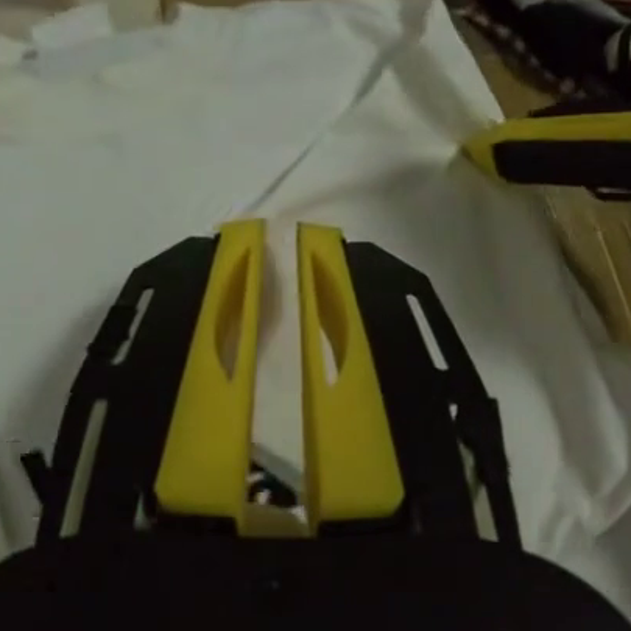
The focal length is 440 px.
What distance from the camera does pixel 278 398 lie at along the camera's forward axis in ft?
0.66

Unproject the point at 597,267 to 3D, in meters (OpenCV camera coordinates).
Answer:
(0.223, -0.032, 0.306)

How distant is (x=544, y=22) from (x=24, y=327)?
0.42 m

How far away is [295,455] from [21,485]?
0.421 ft

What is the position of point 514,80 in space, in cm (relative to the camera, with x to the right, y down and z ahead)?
(16.9, -18.8, 30.9)

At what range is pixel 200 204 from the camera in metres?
0.20

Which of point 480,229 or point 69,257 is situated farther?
point 480,229

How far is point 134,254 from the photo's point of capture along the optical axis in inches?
7.50

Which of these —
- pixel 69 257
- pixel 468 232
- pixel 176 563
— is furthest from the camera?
pixel 468 232

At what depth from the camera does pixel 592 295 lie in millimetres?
297

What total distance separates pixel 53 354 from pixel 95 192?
0.08 metres

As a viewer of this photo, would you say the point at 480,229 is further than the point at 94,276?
Yes

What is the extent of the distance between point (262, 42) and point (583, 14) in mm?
296

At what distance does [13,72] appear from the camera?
170 mm

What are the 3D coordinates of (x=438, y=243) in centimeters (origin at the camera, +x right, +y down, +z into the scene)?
(7.1, -4.0, 24.5)

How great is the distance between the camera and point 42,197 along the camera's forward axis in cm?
17.7

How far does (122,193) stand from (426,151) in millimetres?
179

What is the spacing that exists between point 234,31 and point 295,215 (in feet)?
0.39

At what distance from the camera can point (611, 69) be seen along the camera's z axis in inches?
11.50

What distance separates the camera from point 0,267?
168 mm

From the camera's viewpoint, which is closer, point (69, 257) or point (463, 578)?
point (463, 578)

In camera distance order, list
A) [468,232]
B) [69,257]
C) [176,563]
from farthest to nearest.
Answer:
[468,232] > [69,257] > [176,563]

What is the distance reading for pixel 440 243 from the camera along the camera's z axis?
0.25m
